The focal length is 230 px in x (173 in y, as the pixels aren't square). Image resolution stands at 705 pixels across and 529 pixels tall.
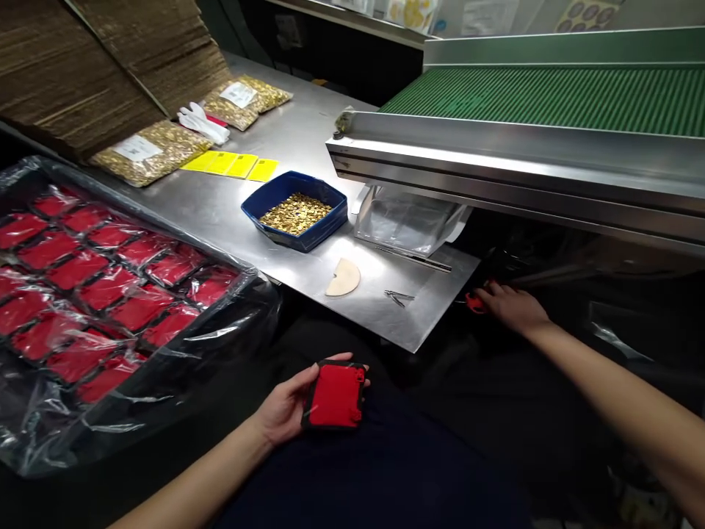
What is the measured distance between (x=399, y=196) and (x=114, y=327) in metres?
0.624

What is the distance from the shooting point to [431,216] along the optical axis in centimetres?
50.4

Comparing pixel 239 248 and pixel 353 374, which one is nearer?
pixel 353 374

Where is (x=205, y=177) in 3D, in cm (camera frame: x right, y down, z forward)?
(-34.6, -27.1, 55.4)

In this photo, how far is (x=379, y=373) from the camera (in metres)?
0.434

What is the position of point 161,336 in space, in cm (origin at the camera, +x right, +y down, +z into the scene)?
(-31.1, 15.4, 38.5)

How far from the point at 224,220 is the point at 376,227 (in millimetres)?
330

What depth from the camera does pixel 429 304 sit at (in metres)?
0.437

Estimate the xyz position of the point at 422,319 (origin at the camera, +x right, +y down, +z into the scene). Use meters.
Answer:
(0.129, 0.133, 0.425)

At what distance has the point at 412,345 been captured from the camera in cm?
41.2

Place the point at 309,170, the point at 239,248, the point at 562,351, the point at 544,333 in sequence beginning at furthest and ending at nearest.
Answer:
the point at 309,170 > the point at 239,248 > the point at 544,333 > the point at 562,351

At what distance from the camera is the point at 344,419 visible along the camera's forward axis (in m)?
0.304

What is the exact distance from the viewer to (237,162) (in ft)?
1.851

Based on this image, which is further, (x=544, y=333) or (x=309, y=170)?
(x=309, y=170)

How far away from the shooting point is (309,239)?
0.437m

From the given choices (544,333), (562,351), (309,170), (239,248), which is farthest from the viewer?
(309,170)

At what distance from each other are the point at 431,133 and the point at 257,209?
35.0cm

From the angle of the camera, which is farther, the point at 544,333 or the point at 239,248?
the point at 239,248

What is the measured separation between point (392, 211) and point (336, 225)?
0.131 metres

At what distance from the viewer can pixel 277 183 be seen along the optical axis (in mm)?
466

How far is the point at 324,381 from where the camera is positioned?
32.5cm

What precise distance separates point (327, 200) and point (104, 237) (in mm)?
435

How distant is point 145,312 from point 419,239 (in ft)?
1.727
